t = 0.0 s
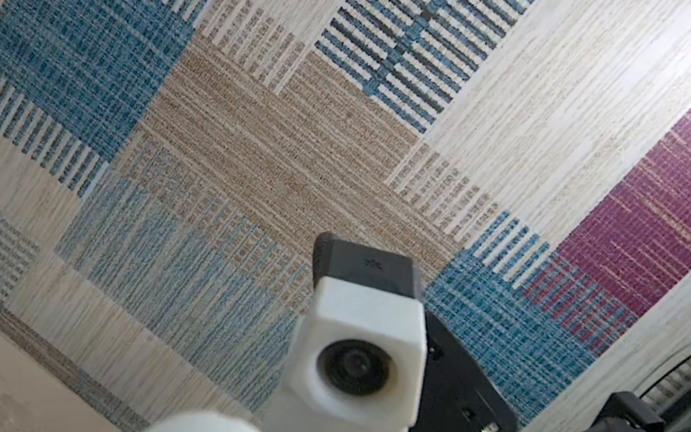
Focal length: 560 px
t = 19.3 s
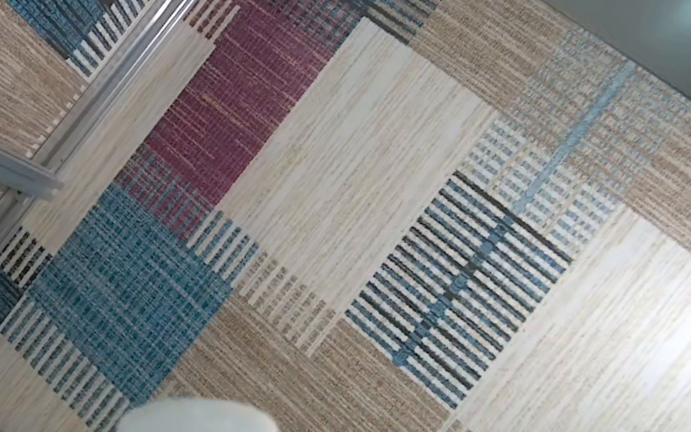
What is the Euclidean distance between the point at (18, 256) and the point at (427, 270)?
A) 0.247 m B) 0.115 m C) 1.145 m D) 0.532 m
D) 0.532 m

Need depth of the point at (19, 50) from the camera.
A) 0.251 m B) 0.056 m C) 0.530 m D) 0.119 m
C) 0.530 m

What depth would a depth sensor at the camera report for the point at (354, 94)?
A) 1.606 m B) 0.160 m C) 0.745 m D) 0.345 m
C) 0.745 m

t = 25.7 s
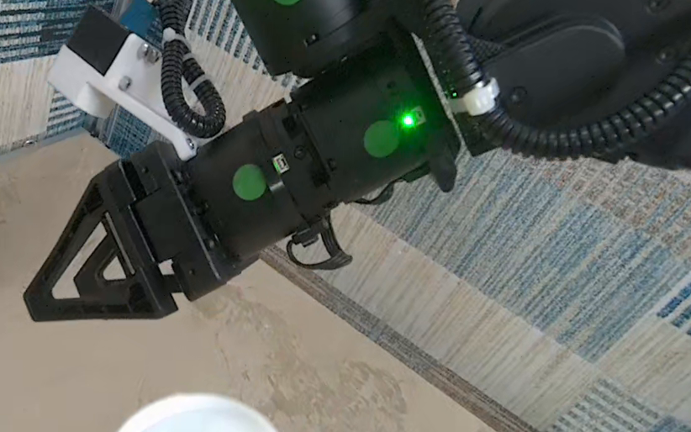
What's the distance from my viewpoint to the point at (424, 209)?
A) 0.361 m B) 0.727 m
B) 0.727 m

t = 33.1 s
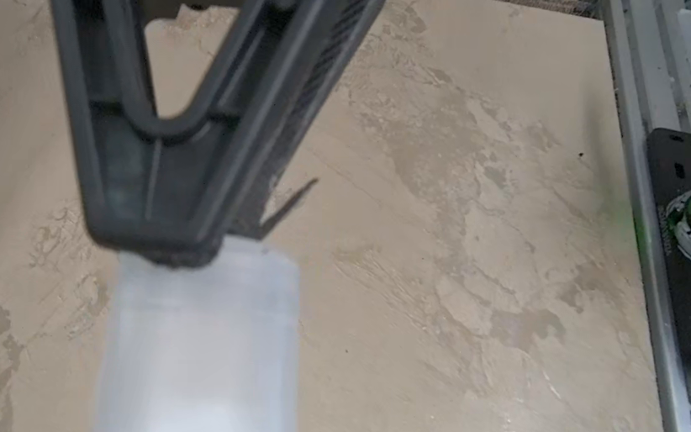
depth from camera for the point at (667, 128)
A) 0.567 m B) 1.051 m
A) 0.567 m

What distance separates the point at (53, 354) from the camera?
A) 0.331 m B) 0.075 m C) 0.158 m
A) 0.331 m

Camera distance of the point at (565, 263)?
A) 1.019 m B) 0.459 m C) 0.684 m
B) 0.459 m

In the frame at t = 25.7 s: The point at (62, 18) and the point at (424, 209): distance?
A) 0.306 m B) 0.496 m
B) 0.496 m

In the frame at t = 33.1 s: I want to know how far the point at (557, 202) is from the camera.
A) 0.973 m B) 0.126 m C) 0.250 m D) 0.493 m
D) 0.493 m

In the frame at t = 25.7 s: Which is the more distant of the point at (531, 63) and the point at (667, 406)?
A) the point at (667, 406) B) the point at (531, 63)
A) the point at (667, 406)

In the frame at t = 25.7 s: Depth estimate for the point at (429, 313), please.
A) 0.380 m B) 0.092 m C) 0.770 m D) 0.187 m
C) 0.770 m

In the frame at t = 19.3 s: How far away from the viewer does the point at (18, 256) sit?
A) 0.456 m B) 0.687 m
B) 0.687 m

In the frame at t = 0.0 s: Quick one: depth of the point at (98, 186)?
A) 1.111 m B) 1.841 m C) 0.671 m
C) 0.671 m

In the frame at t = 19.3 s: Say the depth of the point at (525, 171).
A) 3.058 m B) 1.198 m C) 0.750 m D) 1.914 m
C) 0.750 m

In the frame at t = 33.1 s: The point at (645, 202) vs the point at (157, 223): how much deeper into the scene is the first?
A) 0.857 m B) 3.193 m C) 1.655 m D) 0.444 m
D) 0.444 m

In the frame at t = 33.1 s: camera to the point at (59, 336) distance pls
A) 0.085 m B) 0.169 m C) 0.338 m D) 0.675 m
C) 0.338 m

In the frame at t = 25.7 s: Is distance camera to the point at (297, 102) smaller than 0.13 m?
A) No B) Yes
A) No

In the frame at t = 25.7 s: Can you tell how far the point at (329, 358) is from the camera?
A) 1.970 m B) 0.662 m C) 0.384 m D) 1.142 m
B) 0.662 m

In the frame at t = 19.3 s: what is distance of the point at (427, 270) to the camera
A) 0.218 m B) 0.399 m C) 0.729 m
C) 0.729 m

